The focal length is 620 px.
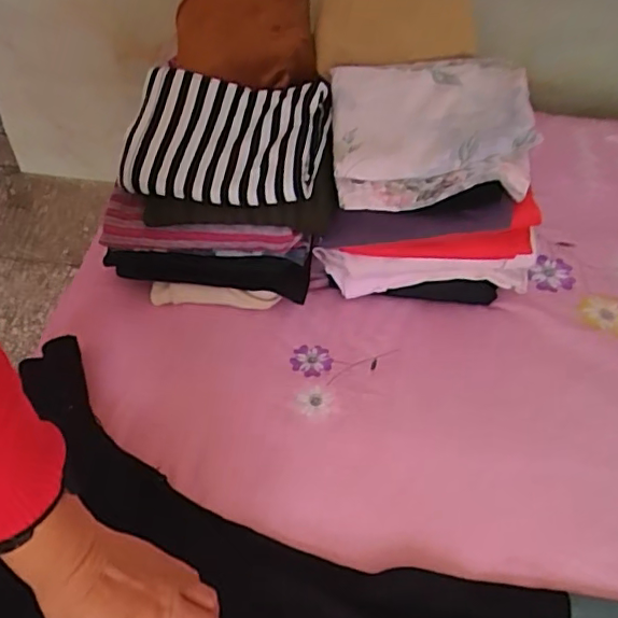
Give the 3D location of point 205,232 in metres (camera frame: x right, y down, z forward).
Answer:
(-0.109, -0.081, 0.647)

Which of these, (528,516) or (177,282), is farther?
(177,282)

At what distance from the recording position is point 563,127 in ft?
2.886

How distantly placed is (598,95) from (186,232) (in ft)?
3.046

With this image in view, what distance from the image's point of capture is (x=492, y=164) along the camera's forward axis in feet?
1.987

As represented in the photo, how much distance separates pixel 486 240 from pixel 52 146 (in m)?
1.252

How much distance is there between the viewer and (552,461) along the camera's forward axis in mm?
607

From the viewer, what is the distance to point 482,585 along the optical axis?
532 millimetres

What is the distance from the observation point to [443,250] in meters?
0.669

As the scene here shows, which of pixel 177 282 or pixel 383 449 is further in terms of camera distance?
pixel 177 282

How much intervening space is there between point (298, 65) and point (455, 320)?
0.349 meters

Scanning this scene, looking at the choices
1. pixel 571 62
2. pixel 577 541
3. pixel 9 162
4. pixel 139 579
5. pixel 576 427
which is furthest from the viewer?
pixel 9 162

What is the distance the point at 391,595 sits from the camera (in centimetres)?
51.7

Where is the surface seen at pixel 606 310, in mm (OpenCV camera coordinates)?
(348, 2, 721)

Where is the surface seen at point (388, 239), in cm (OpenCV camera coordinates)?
(8.5, -7.4, 65.8)

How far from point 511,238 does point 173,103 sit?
40.3 centimetres

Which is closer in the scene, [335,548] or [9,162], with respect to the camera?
[335,548]

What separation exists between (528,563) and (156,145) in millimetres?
555

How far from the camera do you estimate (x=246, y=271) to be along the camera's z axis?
692mm

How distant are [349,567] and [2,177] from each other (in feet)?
4.693

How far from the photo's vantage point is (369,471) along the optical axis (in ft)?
1.984

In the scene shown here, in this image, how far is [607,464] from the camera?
0.607m

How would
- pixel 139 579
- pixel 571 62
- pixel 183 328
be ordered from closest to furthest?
pixel 139 579 → pixel 183 328 → pixel 571 62
